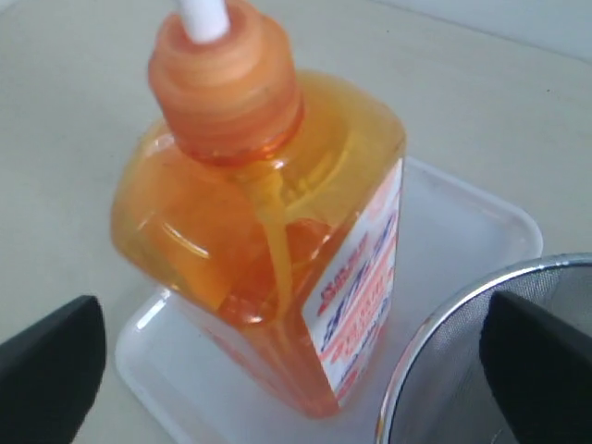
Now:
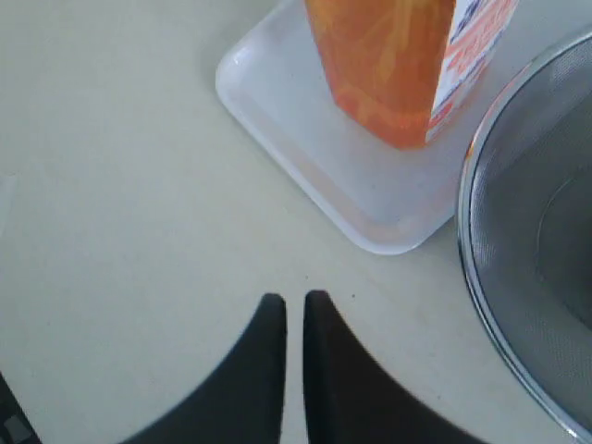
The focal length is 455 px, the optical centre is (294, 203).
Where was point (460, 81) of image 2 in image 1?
[355, 355]
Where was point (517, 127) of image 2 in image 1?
[426, 390]
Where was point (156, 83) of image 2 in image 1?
hidden
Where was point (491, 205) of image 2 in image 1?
out of view
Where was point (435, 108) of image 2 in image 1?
[336, 388]
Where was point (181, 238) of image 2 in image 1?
out of view
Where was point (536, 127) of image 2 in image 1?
[446, 384]
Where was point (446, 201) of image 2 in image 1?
out of view
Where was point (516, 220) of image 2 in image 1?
out of view
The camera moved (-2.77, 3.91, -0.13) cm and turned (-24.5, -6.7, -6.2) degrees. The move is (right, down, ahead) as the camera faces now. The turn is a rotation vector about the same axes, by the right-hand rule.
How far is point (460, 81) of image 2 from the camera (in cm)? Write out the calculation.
Match in image 1: (355, 355)
Lens distortion: small
Without the rotation = (355, 355) rotated by (24.5, 6.7, 6.2) degrees = (400, 164)
Disparity in y = 164 - 81 = 83 px
Pixels from centre = 164 - 203 = -39 px
Depth = (focal length * move down - pixels from centre * move ahead) / disparity = (455 * 3.91 - (-39) * (-0.13)) / 83 = (1779.05 - 5.07) / 83 = 1773.98 / 83 = 21.4 cm
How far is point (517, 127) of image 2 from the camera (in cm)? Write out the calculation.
Match in image 1: (426, 390)
Lens distortion: small
Without the rotation = (426, 390) rotated by (24.5, 6.7, 6.2) degrees = (463, 204)
Disparity in y = 204 - 127 = 77 px
Pixels from centre = 204 - 203 = 1 px
Depth = (focal length * move down - pixels from centre * move ahead) / disparity = (455 * 3.91 - 1 * (-0.13)) / 77 = (1779.05 - (-0.13)) / 77 = 1779.18 / 77 = 23.1 cm
